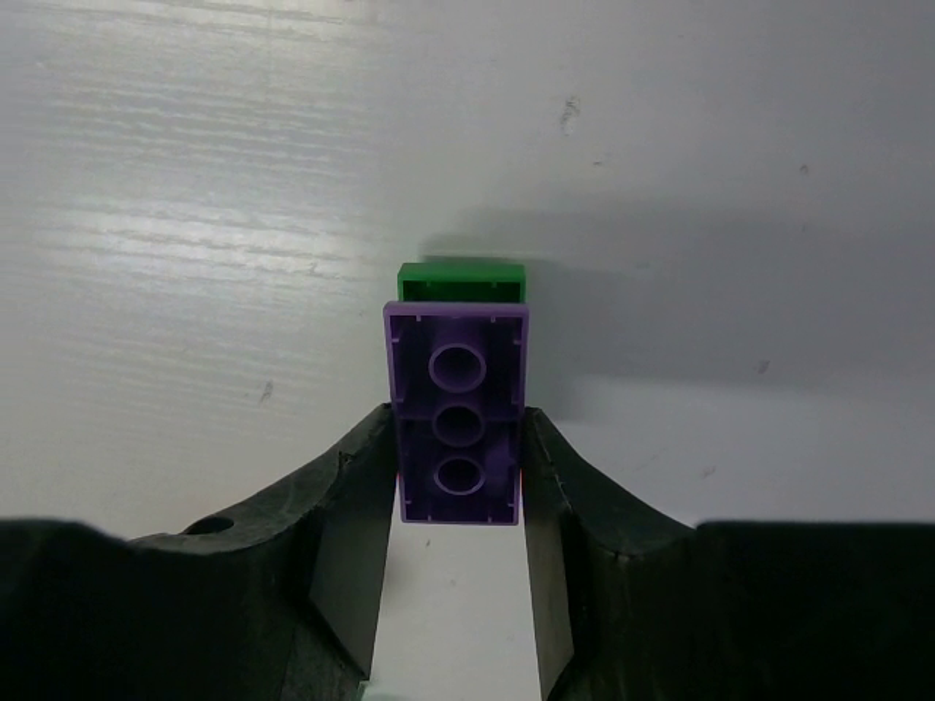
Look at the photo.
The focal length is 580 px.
(1) With respect to the purple lego at 456,354, what is the relative position of the green lego brick at 436,281 along the camera's left/right, up/down and forward/back axes?
Solution: Left by 0.5 cm, up by 1.8 cm, forward by 0.2 cm.
(2) Quick check: is the purple lego at 456,354 less than 1.7 cm wide?
A: No B: Yes
Solution: A
